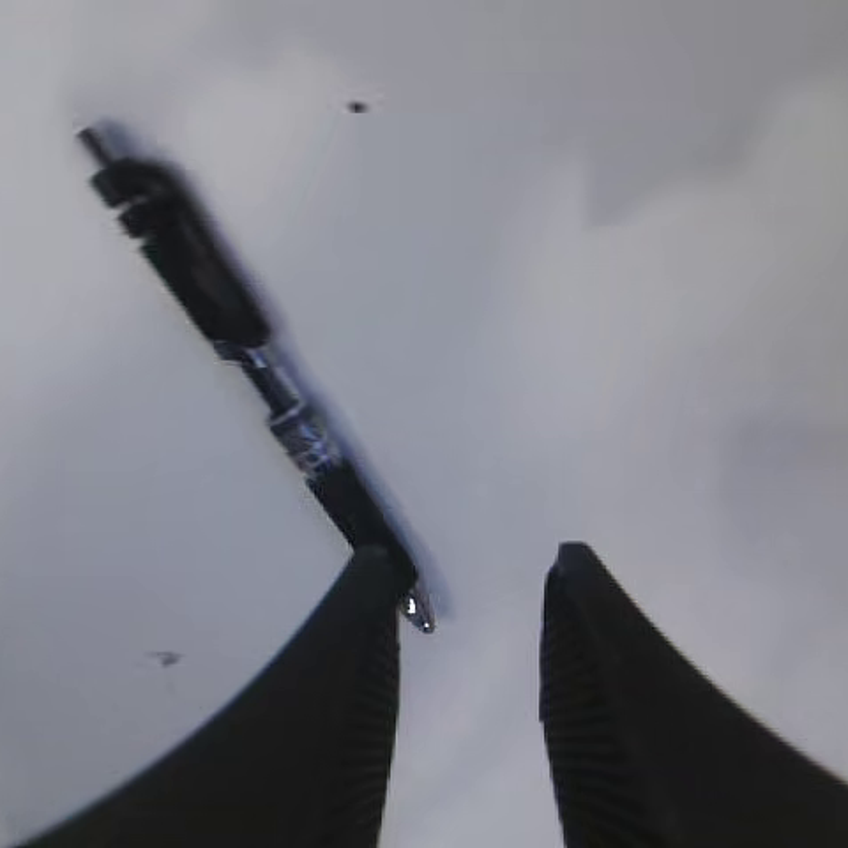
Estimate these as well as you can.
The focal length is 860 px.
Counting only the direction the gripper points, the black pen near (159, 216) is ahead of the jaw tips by 94 millimeters.
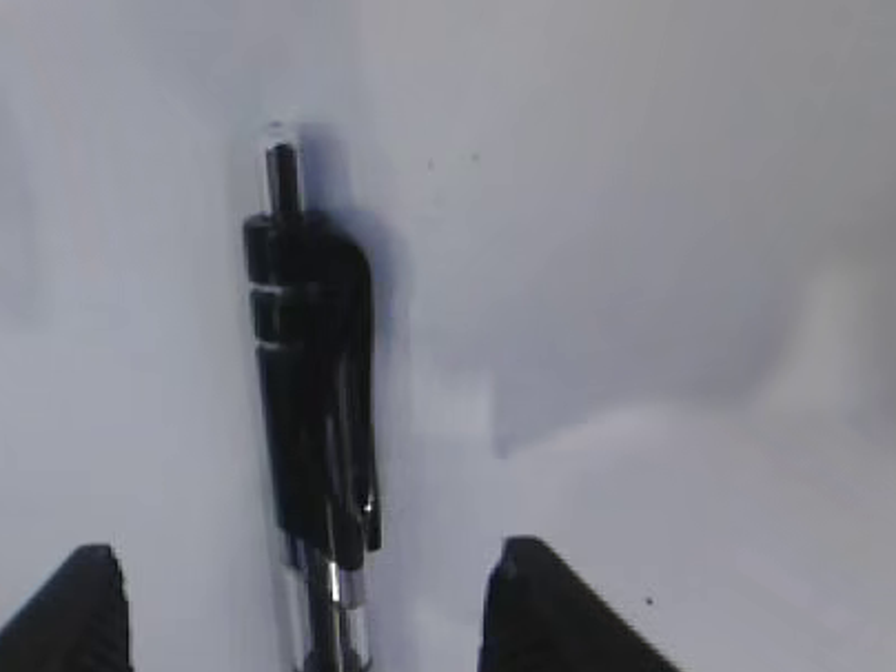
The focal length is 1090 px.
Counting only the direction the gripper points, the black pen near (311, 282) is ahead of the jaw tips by 26 millimeters.
